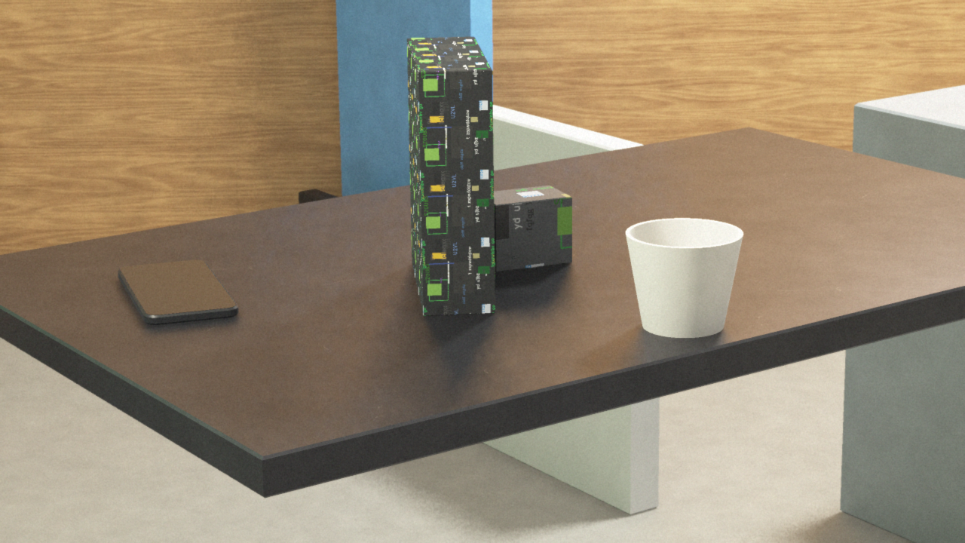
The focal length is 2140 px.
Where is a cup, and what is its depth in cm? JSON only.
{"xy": [684, 275], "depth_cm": 164.3}
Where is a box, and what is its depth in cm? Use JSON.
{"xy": [451, 175], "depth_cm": 170.2}
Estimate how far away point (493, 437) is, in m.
1.535
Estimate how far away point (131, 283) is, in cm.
180.7
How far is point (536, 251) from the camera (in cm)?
186.5
